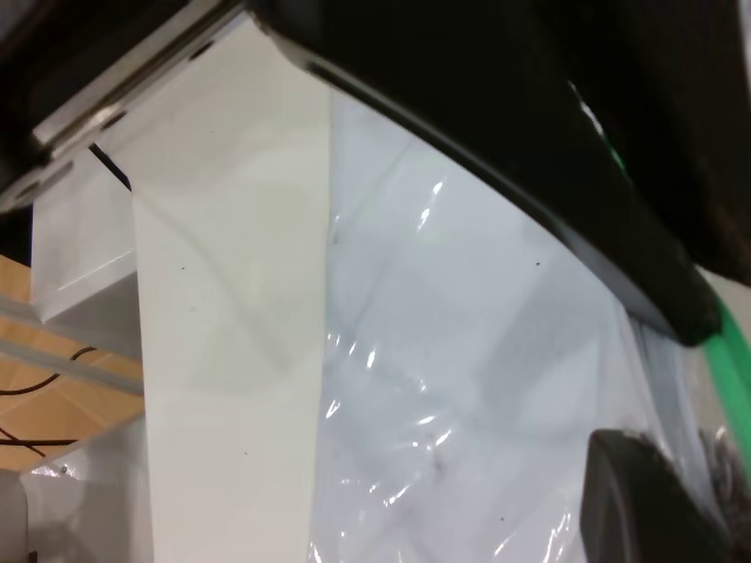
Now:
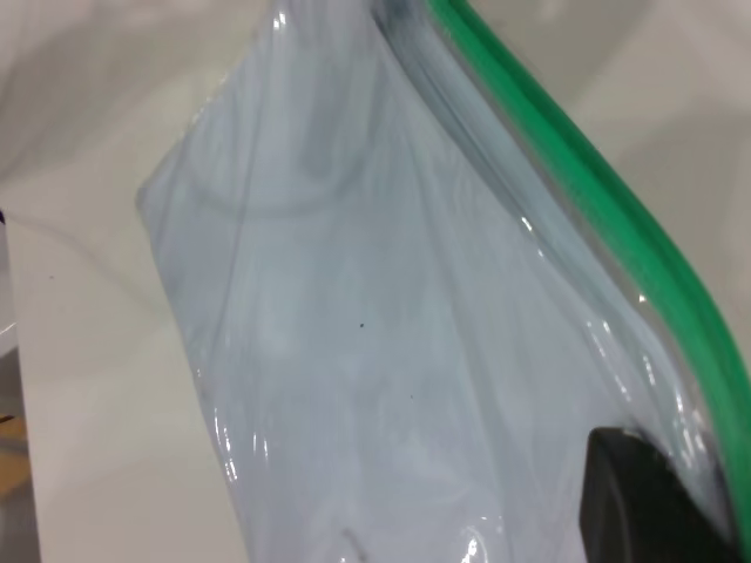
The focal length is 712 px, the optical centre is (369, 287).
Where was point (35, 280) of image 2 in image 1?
[166, 268]
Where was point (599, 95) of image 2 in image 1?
out of view
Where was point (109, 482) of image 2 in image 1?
[238, 524]
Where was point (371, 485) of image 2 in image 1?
out of view
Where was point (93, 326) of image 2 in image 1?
[228, 336]
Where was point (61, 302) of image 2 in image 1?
[194, 299]
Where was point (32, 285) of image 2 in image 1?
[161, 273]
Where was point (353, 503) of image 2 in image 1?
out of view
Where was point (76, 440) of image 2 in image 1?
[202, 463]
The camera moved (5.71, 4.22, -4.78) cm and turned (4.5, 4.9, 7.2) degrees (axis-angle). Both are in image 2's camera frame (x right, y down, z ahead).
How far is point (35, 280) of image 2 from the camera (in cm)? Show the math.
Match in image 1: (166, 268)
Lens distortion: small
Corrected for the turn = (166, 268) rotated by (-4.5, -4.9, -7.2) degrees = (101, 354)
Disparity in y = 354 - 280 = 74 px
Pixels from centre = 354 - 287 = 67 px
Depth = (focal length × move down - pixels from centre × move ahead) / disparity = (712 × 4.22 - 67 × (-4.78)) / 74 = (3004.64 - (-320.26)) / 74 = 3324.9 / 74 = 44.9 cm
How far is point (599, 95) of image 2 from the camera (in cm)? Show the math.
Match in image 1: out of view, so can't triangulate
Depth ≈ 26.5 cm
